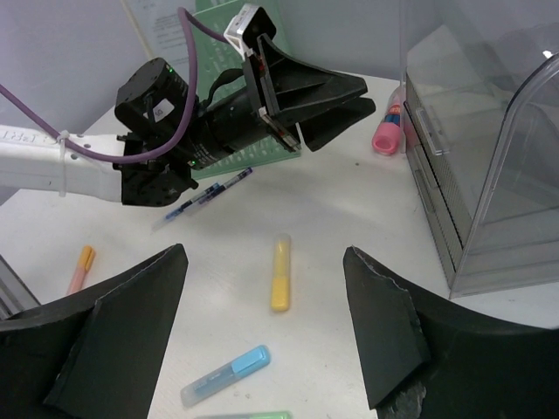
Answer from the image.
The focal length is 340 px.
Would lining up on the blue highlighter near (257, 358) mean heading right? No
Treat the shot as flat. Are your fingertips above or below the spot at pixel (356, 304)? Above
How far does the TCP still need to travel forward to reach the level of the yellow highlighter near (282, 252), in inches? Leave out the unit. 7
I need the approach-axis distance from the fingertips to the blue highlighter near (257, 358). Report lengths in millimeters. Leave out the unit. 44
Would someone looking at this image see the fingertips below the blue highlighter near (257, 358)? No
